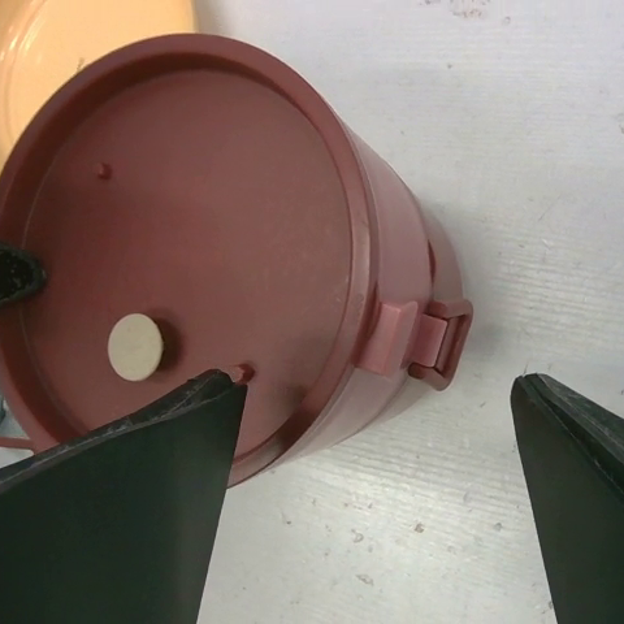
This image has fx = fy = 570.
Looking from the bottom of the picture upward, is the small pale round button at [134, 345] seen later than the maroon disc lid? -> no
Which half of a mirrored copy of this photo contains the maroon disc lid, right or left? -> right
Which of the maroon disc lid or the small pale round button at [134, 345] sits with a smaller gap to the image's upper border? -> the maroon disc lid
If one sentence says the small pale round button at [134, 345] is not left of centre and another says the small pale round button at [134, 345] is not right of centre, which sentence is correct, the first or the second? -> the second
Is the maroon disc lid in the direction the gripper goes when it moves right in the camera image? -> no
